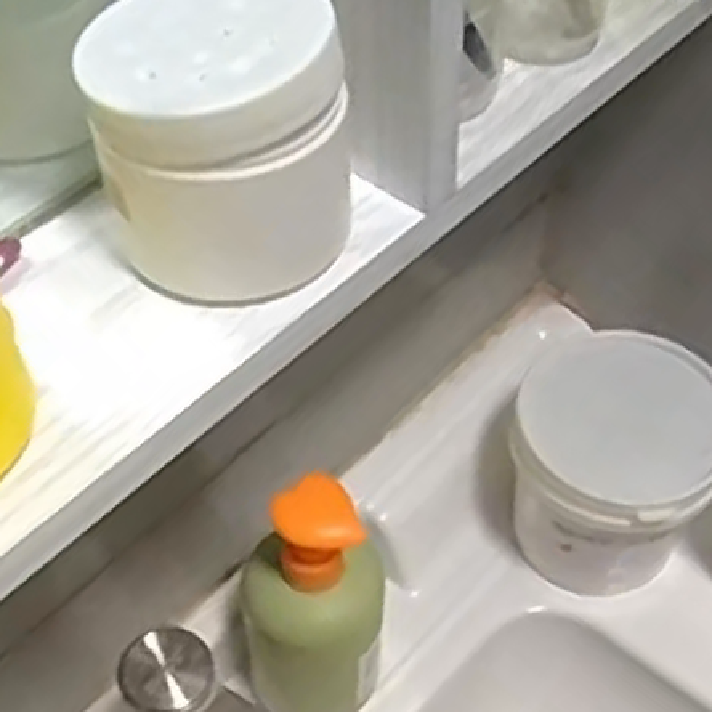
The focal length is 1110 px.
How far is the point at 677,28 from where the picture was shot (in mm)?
484

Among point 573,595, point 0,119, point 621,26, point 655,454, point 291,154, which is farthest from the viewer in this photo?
point 573,595

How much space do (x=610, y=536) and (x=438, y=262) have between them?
231 millimetres

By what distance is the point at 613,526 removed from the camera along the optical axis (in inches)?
23.80

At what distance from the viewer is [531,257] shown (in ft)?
2.464

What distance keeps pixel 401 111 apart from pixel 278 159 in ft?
0.209

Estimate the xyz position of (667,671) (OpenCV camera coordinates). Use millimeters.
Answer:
(193, 194, 666)

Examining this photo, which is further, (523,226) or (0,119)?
(523,226)

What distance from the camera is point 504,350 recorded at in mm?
749

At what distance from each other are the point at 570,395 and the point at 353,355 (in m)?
0.190

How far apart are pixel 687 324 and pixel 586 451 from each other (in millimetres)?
166

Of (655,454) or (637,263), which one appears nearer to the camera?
(655,454)

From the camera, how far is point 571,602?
68.7 centimetres

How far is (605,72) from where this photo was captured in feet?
1.501

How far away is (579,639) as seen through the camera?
2.256 ft

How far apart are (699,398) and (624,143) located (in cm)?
15.8

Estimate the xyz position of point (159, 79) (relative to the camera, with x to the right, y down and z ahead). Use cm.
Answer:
(-5.6, -7.9, 33.4)

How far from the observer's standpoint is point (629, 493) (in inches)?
23.52

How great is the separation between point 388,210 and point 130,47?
0.336ft

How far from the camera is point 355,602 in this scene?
0.549 meters

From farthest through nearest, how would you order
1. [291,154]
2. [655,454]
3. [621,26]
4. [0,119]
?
[655,454] > [621,26] > [0,119] > [291,154]

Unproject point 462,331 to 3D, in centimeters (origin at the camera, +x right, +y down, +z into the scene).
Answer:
(7.5, -1.7, 78.0)

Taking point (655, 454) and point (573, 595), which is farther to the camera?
point (573, 595)
